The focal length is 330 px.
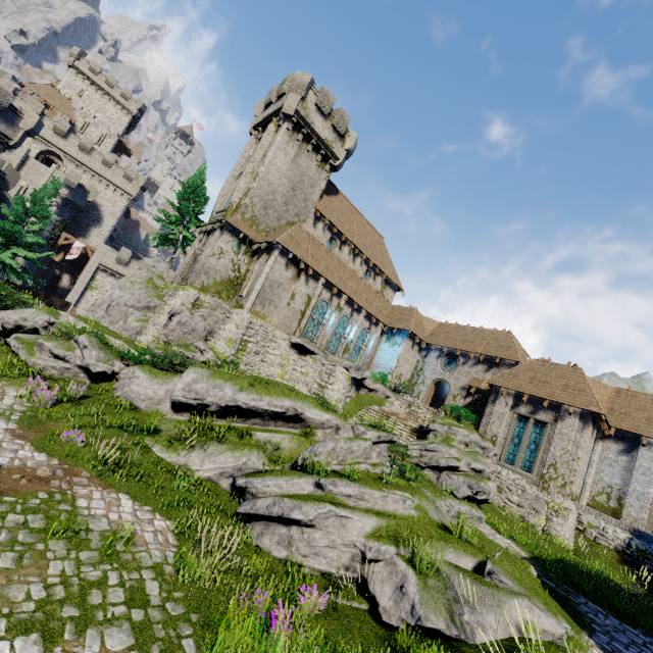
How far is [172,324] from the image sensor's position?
71.4 feet

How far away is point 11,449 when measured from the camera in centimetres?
816

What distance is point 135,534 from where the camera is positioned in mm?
7133

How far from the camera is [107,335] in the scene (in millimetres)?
19625

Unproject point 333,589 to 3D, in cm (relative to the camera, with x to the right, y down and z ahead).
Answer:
(16, 639, 794)

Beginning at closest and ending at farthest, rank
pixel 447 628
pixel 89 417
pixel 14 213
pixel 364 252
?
pixel 447 628
pixel 89 417
pixel 14 213
pixel 364 252

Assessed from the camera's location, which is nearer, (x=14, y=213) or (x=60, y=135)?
(x=14, y=213)

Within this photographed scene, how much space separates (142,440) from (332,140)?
28547mm

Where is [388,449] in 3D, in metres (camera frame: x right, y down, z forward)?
(3.38, 6.73, 17.88)

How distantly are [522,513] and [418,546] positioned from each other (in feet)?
56.0

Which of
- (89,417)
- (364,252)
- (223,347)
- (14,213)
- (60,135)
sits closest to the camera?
(89,417)

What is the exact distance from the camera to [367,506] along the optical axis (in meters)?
9.14

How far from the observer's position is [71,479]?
26.3 feet

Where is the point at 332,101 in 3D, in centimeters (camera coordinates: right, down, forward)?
(49, -1955, 2838)

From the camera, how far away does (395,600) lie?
6.97 meters

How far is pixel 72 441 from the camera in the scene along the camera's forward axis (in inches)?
352

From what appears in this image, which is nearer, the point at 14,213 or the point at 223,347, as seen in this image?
the point at 223,347

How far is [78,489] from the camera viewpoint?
25.5 ft

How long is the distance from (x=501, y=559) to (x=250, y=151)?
32455 mm

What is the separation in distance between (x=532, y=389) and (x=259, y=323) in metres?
19.8

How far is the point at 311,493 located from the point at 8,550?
6.52 metres

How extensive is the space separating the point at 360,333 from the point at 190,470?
22.9 metres

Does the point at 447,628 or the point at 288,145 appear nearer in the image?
the point at 447,628
